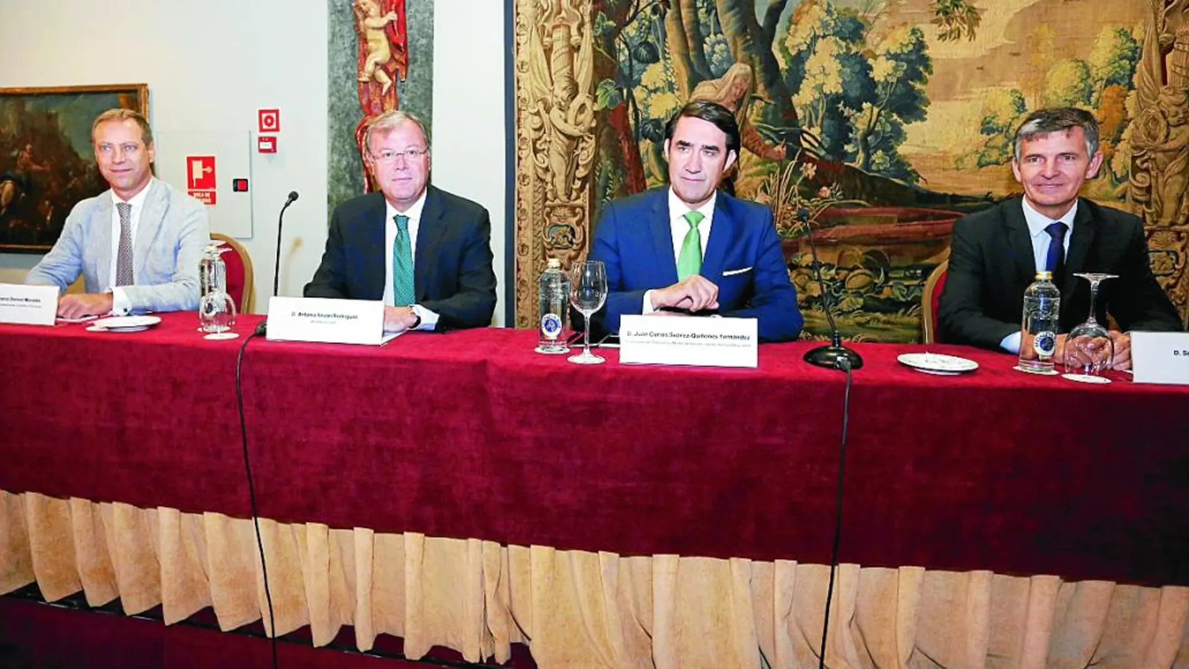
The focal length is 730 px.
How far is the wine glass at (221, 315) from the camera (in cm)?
188.5
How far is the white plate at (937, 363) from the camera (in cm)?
158.4
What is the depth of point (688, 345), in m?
1.581
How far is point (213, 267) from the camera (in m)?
1.955
